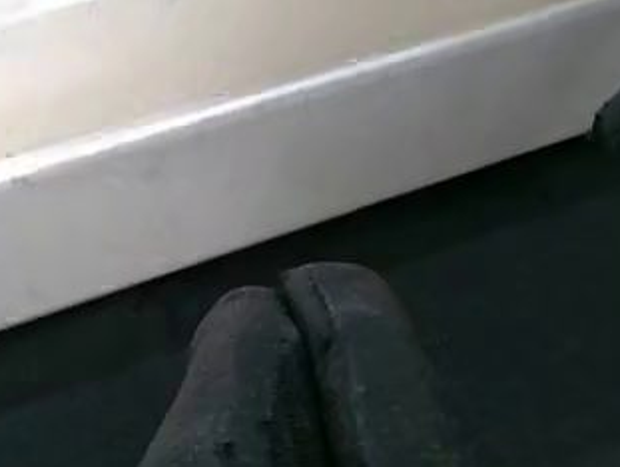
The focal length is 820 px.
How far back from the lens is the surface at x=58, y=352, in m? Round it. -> Approximately 0.13 m
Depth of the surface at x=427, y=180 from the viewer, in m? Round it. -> Approximately 0.15 m
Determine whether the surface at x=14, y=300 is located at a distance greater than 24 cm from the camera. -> No
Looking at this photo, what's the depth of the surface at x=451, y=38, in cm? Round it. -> Approximately 13 cm
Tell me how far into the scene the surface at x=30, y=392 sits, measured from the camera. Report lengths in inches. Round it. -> Approximately 5 in
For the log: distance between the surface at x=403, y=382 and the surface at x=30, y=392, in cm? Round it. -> Approximately 8 cm
